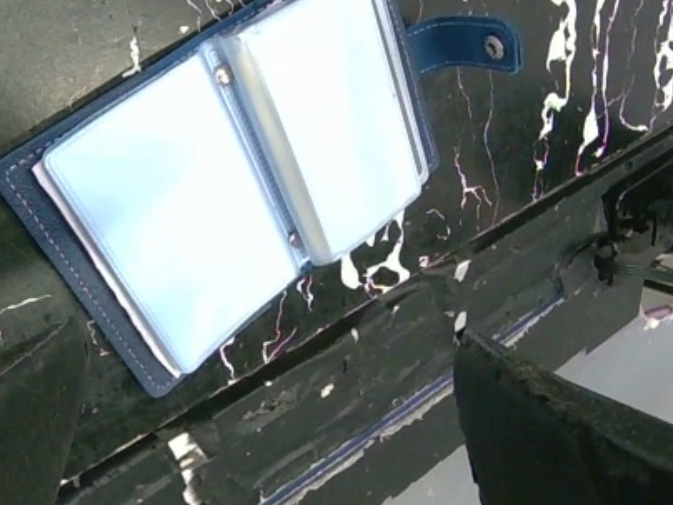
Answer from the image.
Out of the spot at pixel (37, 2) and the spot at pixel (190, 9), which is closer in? The spot at pixel (37, 2).
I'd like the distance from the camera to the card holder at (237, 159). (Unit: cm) 22.5 centimetres.
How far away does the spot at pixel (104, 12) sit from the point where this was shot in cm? 18.9 centimetres.
